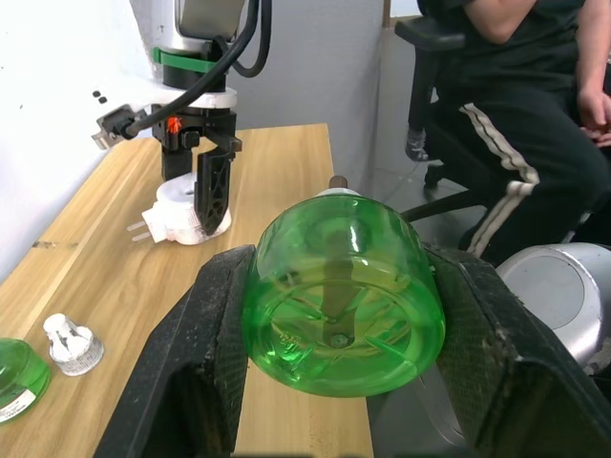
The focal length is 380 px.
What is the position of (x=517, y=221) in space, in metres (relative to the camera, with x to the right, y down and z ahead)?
(0.477, -0.011, 0.822)

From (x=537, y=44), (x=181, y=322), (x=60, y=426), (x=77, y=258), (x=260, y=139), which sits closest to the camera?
(x=181, y=322)

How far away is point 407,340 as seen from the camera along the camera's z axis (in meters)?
0.08

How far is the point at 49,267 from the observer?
1.073ft

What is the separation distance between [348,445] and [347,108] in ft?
2.63

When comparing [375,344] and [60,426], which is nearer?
[375,344]

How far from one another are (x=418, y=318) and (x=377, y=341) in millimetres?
11

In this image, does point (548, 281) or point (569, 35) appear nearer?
point (548, 281)

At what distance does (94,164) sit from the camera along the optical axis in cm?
51.5

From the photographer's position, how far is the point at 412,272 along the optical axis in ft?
0.24

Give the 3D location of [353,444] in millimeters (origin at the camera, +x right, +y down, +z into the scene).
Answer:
(28, 118, 202)

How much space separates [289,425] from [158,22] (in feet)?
0.85

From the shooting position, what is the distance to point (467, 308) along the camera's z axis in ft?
0.23

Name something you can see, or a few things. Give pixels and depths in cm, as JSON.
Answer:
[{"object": "office chair", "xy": [425, 57], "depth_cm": 85.8}]

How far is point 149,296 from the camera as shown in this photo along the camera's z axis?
292 mm

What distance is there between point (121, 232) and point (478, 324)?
1.158 ft

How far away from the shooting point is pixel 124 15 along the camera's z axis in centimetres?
61.2

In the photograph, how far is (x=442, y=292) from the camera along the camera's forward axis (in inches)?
3.16
